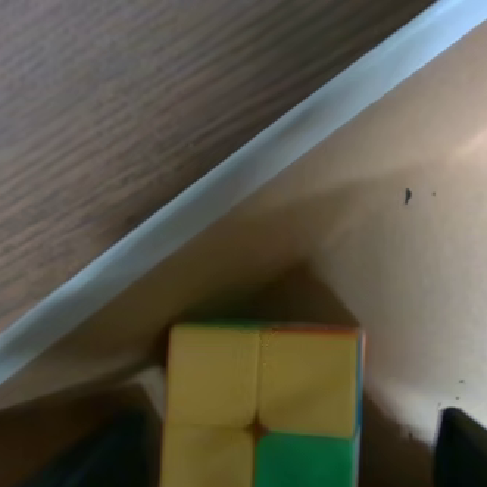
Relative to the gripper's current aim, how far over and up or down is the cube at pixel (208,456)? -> left: 17 mm; down: 20 mm
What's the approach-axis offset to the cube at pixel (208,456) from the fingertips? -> about 13 mm
